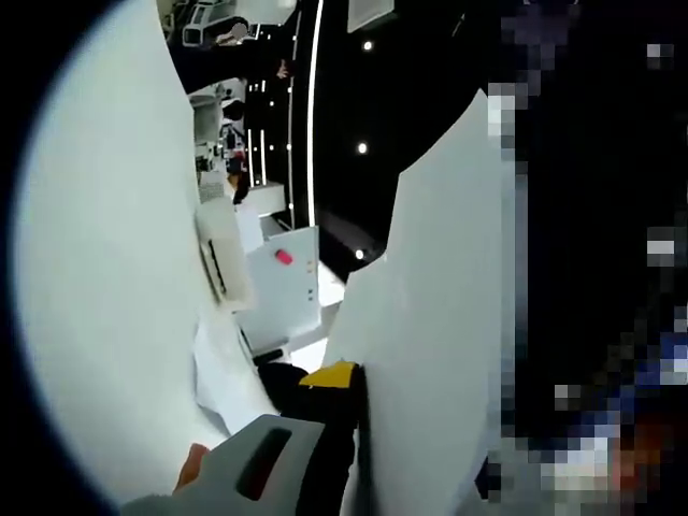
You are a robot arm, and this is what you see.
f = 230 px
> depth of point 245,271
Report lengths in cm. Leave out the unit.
75.6
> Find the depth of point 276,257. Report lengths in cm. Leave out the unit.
120.8
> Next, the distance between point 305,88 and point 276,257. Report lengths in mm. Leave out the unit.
4265
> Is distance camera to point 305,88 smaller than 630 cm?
yes
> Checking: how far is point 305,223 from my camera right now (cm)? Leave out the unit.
494.6
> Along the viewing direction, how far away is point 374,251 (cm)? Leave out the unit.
340.1
